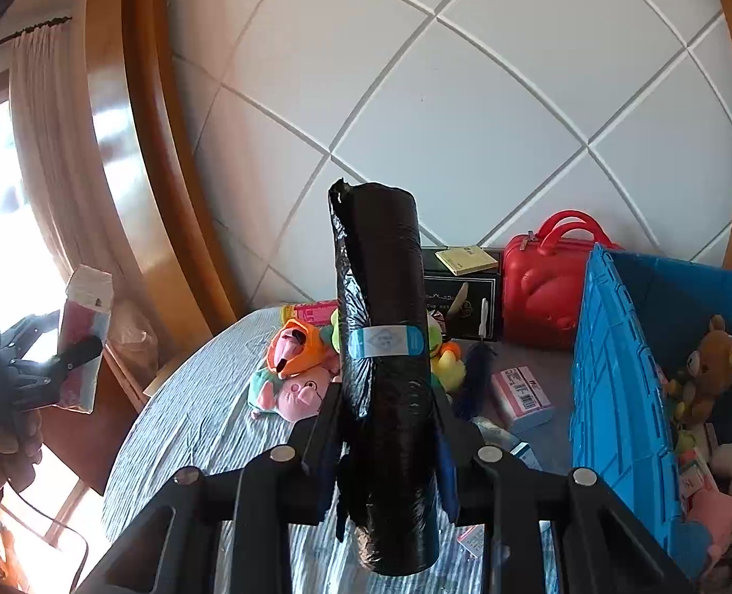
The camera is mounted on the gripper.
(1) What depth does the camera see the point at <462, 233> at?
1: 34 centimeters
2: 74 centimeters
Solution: 2
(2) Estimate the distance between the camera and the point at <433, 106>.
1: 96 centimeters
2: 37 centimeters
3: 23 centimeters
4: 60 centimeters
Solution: 4
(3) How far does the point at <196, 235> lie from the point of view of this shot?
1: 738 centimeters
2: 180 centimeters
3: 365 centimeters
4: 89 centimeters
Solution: 4
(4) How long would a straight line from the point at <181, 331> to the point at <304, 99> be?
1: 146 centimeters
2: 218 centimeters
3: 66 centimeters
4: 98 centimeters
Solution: 4
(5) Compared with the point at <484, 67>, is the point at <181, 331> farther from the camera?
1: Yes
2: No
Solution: 1
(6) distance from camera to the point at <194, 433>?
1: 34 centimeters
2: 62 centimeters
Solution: 2
